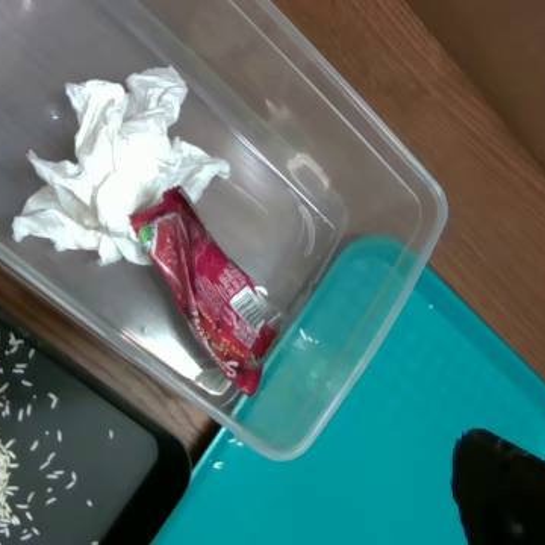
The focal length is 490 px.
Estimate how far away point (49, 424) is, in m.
0.300
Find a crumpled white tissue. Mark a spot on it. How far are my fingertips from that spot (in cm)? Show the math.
Where the fingertips would meet: at (216, 448), depth: about 9.5 cm
Crumpled white tissue: at (114, 167), depth: about 27.4 cm
Ahead = object depth - fingertip depth = 27.4 - 9.5 = 17.9 cm
Right of the fingertips: about -5.9 cm
Down from the fingertips: about -9.3 cm
Total distance = sqrt(ahead^2 + right^2 + down^2) = sqrt(17.9^2 + (-5.9)^2 + (-9.3)^2) = 21.0 cm
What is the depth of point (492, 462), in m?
0.083
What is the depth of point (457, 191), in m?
0.437
